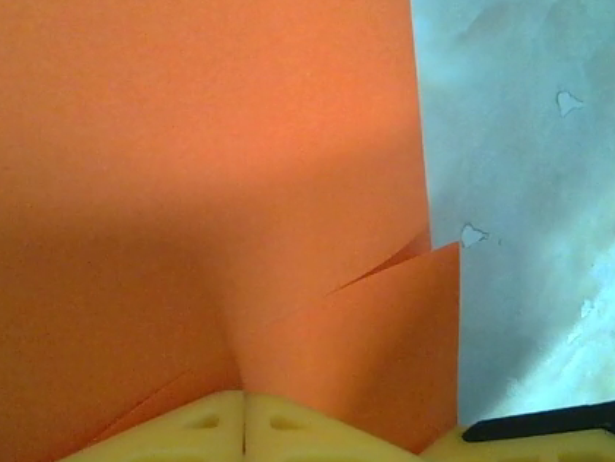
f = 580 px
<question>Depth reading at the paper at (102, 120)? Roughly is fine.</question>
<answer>7 cm.</answer>
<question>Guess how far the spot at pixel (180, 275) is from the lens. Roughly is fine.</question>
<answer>8 cm.</answer>
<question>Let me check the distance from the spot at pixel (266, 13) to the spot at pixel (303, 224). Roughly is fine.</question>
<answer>3 cm.</answer>
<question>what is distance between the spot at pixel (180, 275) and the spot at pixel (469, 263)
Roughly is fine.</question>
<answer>8 cm.</answer>
